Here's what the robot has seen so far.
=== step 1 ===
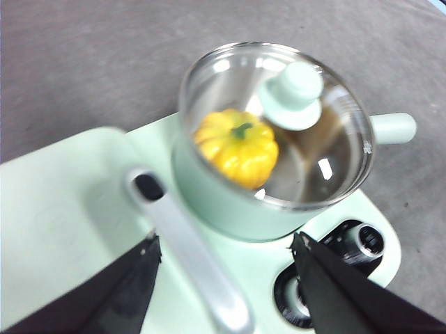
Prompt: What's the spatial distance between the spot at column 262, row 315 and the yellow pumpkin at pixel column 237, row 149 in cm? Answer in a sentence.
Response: Taking depth into account, the spot at column 262, row 315 and the yellow pumpkin at pixel column 237, row 149 are 14.0 centimetres apart.

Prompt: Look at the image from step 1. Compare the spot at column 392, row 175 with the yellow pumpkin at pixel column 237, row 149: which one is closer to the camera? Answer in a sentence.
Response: The spot at column 392, row 175 and the yellow pumpkin at pixel column 237, row 149 differ in depth, and the closer of them is the yellow pumpkin at pixel column 237, row 149.

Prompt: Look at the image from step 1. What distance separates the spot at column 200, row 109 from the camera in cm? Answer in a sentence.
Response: The distance between the lens and the spot at column 200, row 109 is 25.8 centimetres.

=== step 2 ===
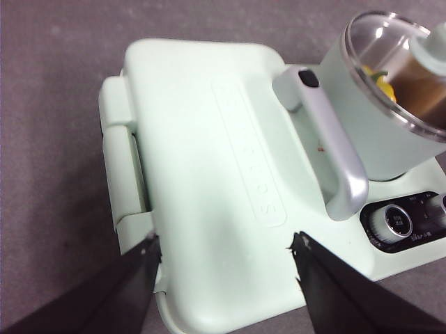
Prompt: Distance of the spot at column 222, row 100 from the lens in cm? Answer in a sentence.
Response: Seen from the camera, the spot at column 222, row 100 lies at a depth of 28.4 centimetres.

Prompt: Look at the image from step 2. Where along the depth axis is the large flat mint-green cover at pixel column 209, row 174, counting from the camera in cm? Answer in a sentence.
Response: From where the picture was taken, the large flat mint-green cover at pixel column 209, row 174 is about 24.3 centimetres away.

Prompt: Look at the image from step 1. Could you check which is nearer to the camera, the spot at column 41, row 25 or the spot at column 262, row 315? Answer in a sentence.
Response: Of the spot at column 41, row 25 and the spot at column 262, row 315, nearest the camera position is the spot at column 262, row 315.

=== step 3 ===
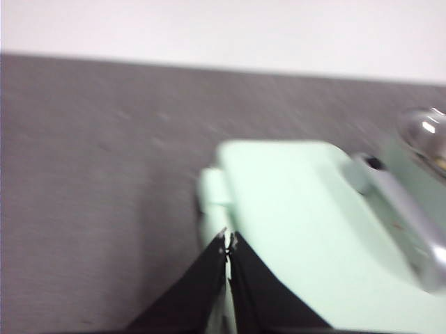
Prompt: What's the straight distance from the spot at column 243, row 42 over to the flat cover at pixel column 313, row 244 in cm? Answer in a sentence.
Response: In the real scene, the spot at column 243, row 42 and the flat cover at pixel column 313, row 244 are separated by 53.6 centimetres, point to point.

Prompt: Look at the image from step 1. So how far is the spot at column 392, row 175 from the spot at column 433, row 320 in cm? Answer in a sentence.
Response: A straight line from the spot at column 392, row 175 to the spot at column 433, row 320 would be 41.9 centimetres long.

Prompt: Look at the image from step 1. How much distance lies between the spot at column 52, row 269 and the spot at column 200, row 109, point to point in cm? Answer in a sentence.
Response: Taking depth into account, the spot at column 52, row 269 and the spot at column 200, row 109 are 15.7 centimetres apart.

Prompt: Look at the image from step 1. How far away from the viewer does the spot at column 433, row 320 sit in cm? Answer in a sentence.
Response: The distance between the lens and the spot at column 433, row 320 is 6.8 centimetres.

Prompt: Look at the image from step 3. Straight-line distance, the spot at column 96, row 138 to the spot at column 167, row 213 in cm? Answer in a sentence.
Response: The real-world distance between the spot at column 96, row 138 and the spot at column 167, row 213 is approximately 17.5 centimetres.

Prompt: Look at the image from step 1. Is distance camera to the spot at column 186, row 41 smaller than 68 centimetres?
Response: yes

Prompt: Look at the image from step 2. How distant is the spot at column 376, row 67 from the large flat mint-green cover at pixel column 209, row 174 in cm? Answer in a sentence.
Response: The distance from the large flat mint-green cover at pixel column 209, row 174 to the spot at column 376, row 67 is 23.1 centimetres.

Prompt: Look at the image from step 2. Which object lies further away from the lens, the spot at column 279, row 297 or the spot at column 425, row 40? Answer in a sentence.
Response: Of the spot at column 279, row 297 and the spot at column 425, row 40, the one sitting further away is the spot at column 425, row 40.

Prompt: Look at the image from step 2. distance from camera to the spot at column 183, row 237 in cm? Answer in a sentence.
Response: The camera sees the spot at column 183, row 237 at a depth of 21.5 centimetres.

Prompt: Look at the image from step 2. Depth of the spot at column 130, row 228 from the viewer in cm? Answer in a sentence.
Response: Measured from the camera, the spot at column 130, row 228 is 21.8 centimetres away.

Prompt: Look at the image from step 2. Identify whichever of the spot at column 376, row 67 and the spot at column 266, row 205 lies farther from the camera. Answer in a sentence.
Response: Out of the spot at column 376, row 67 and the spot at column 266, row 205, the one further from the camera is the spot at column 376, row 67.

